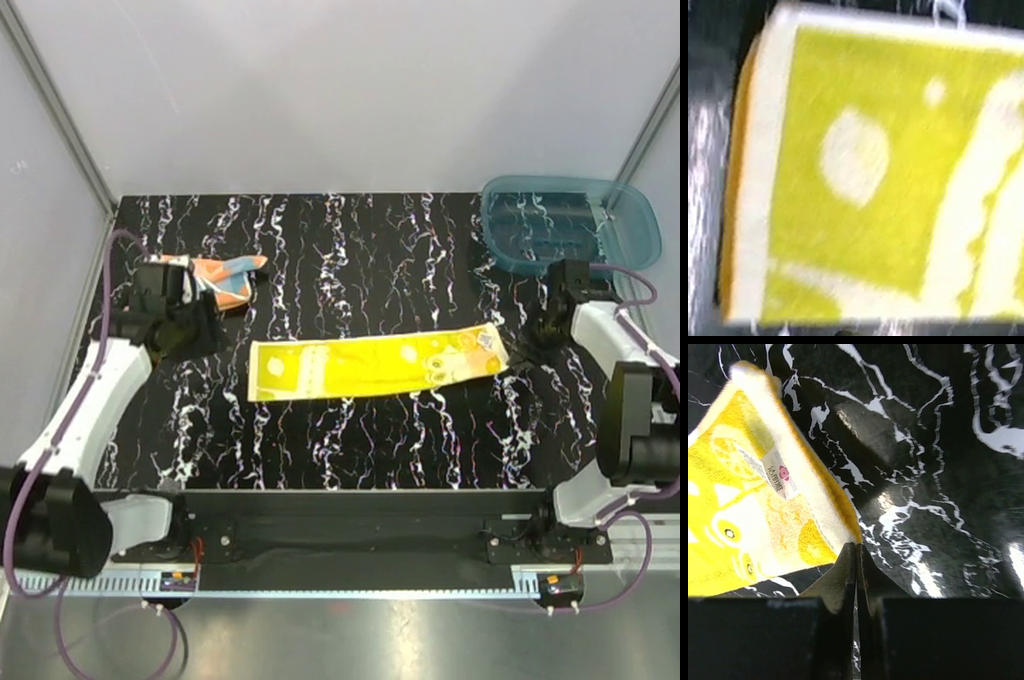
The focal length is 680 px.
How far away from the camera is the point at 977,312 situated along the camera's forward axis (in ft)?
1.08

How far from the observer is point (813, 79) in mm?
278

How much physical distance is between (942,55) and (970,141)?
0.04 metres

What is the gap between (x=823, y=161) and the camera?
0.28 metres

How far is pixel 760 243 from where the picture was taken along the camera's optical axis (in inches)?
11.05

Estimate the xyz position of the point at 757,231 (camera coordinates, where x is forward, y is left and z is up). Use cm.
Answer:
(27.9, 4.1, -2.6)

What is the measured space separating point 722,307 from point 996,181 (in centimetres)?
13.3

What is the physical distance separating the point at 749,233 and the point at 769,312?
0.04m

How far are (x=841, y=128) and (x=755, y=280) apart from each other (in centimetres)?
7.2

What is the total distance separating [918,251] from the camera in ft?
1.01

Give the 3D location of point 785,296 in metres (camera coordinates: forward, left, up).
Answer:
(0.289, 0.030, -0.055)

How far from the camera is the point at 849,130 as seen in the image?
0.29 metres

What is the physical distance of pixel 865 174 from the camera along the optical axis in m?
0.29

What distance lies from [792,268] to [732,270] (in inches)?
1.01

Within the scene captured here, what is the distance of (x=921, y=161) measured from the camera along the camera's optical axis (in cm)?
30.2

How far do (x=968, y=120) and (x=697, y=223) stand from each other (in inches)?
4.87

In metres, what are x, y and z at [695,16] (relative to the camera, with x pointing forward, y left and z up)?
(0.257, 0.060, 0.057)

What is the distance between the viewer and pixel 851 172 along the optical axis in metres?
0.29
